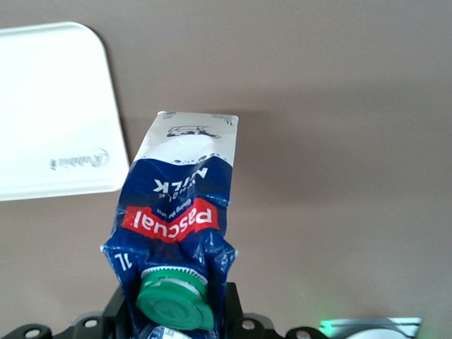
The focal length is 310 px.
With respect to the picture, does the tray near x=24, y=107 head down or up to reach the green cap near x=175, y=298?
Down

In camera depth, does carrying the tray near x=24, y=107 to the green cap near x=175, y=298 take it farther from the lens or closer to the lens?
Closer

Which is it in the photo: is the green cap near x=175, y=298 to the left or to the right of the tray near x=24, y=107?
Right

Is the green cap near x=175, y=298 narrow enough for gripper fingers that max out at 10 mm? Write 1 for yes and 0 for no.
0

